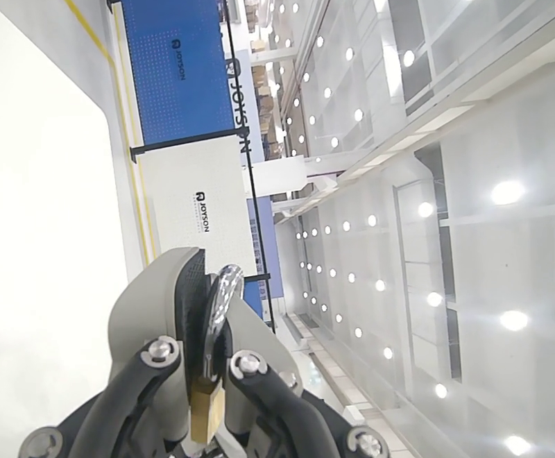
Q1. Let me check the distance from the silver shackle @ column 223, row 306 to the surface at column 391, row 233.
A. 3.7 m
B. 2.0 m
C. 6.6 m
D. 12.0 m
A1. C

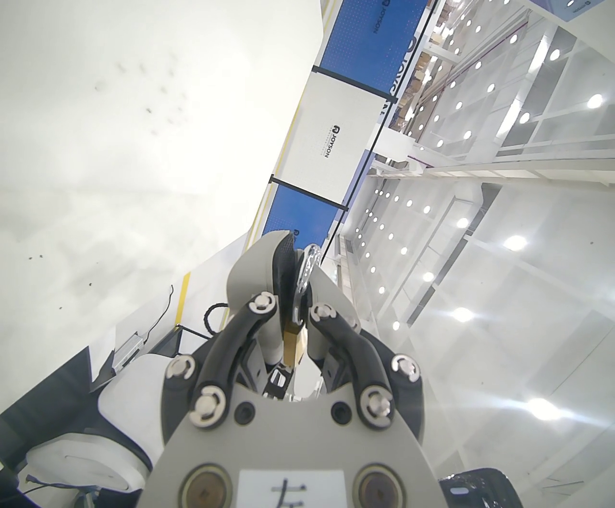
Q2. Let me check the distance from the surface at column 425, row 246 to the brass lock @ column 292, row 343.
A. 6.6 m
B. 2.3 m
C. 11.2 m
D. 3.9 m
A2. A

